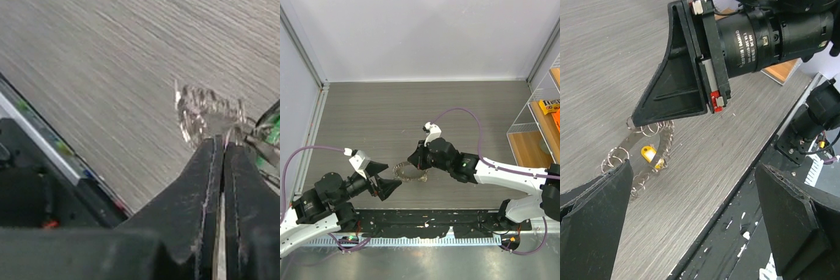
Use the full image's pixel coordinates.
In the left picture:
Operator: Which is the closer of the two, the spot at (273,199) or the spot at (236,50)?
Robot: spot at (273,199)
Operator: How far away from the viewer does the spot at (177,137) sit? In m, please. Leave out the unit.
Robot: 0.366
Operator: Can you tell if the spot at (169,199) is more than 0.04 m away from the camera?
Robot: yes
